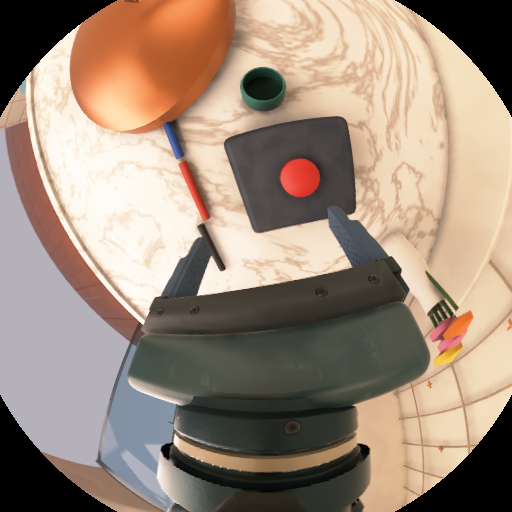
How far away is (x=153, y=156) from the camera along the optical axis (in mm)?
276

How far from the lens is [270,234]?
38.4 centimetres

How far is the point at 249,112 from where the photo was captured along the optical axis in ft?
0.763

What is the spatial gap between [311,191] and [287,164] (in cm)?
5.0

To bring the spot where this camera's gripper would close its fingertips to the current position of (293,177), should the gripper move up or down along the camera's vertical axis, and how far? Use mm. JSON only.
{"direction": "up", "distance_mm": 79}

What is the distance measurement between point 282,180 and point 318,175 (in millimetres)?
50

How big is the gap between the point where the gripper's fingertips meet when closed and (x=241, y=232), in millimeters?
238

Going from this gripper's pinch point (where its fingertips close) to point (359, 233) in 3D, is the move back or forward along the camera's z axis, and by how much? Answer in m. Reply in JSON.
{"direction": "back", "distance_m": 0.056}

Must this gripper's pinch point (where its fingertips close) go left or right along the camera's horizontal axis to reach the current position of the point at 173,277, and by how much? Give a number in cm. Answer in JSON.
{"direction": "left", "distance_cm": 6.7}

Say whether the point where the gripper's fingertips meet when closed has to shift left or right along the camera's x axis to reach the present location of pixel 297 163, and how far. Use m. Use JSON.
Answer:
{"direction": "right", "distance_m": 0.044}

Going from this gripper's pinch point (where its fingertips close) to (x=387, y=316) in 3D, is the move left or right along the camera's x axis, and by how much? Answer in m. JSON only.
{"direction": "right", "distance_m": 0.031}

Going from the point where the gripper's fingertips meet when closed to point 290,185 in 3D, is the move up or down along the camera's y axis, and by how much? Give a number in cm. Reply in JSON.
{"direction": "up", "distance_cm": 7.1}

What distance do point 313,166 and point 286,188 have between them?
4.8 centimetres

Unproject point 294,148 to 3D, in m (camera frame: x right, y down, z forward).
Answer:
(0.051, -0.142, 0.198)

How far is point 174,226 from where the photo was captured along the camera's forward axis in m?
0.377

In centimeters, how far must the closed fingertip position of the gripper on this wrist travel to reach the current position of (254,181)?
11.3

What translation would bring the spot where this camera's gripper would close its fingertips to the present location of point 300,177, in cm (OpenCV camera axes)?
(4.9, -7.9, 5.5)

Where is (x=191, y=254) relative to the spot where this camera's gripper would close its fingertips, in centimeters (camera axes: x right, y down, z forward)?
(-6.0, 2.1, -1.6)

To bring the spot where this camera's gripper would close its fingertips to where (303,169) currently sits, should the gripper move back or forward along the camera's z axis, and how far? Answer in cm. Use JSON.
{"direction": "forward", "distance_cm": 4.9}

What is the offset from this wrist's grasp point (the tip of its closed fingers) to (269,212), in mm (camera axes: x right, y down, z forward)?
(12, -43, 106)
